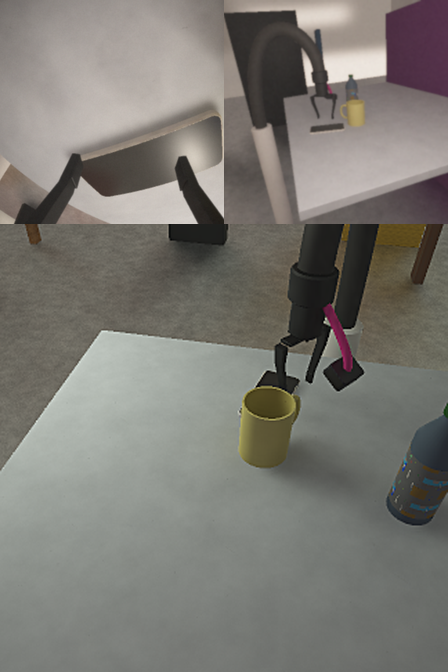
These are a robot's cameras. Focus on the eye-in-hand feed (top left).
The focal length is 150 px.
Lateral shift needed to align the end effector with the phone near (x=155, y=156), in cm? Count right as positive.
2.3
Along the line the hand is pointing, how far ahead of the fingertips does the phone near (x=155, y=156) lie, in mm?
26
